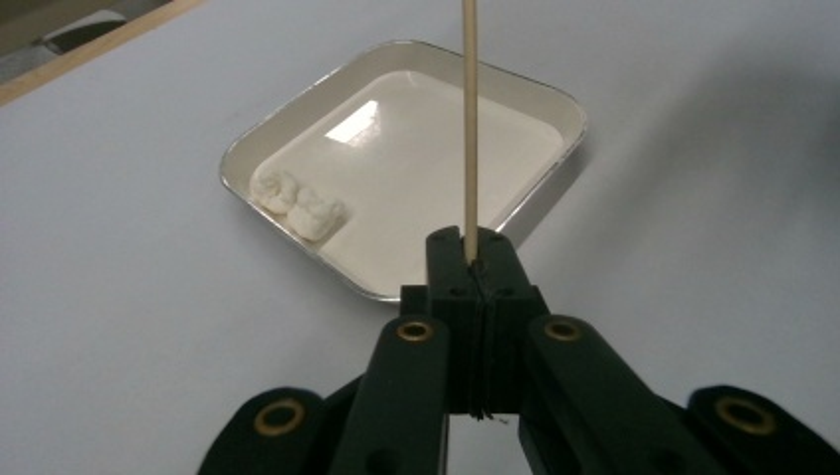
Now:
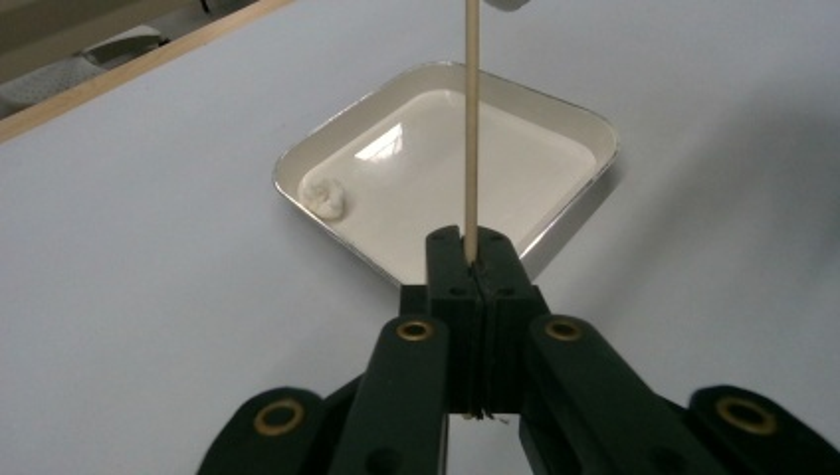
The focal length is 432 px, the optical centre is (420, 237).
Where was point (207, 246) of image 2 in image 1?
[152, 248]
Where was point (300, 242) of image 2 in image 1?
[251, 240]
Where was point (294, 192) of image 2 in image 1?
[244, 188]
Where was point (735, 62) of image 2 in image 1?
[709, 32]
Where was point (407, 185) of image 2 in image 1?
[365, 174]
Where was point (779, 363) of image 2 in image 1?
[750, 352]
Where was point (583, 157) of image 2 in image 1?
[550, 138]
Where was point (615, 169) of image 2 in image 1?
[583, 150]
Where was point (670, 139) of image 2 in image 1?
[641, 116]
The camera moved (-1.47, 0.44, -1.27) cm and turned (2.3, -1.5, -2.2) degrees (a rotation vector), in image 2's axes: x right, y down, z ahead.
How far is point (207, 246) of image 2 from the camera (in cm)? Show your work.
Same point in image 1: (152, 248)
Lens distortion: small
Corrected for the turn = (152, 248) rotated by (-2.3, 1.5, 2.2) degrees = (167, 255)
Parallax in x = 167 − 207 = -40 px
Pixels from centre = 167 − 420 = -253 px
Depth = (focal length × move right − pixels from centre × move ahead) / parallax = (432 × (-1.47) − (-253) × (-1.27)) / (-40) = (-635.04 − 321.31) / (-40) = -956.35 / (-40) = 23.9 cm
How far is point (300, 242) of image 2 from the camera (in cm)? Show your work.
Same point in image 1: (251, 240)
Lens distortion: small
Corrected for the turn = (251, 240) rotated by (-2.3, 1.5, 2.2) degrees = (263, 251)
Parallax in x = 263 − 300 = -37 px
Pixels from centre = 263 − 420 = -157 px
Depth = (focal length × move right − pixels from centre × move ahead) / parallax = (432 × (-1.47) − (-157) × (-1.27)) / (-37) = (-635.04 − 199.39) / (-37) = -834.43 / (-37) = 22.6 cm
